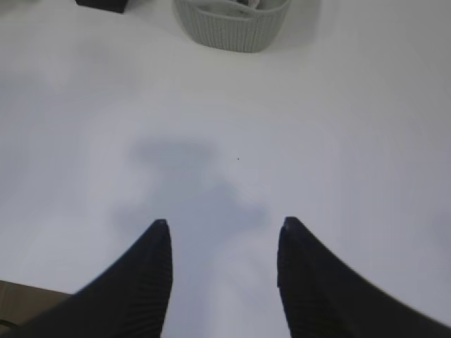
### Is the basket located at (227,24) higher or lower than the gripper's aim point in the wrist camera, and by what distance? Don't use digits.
Four centimetres up.

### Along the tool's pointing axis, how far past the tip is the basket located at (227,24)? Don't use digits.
Thirty-five centimetres.

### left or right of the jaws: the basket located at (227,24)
Right.

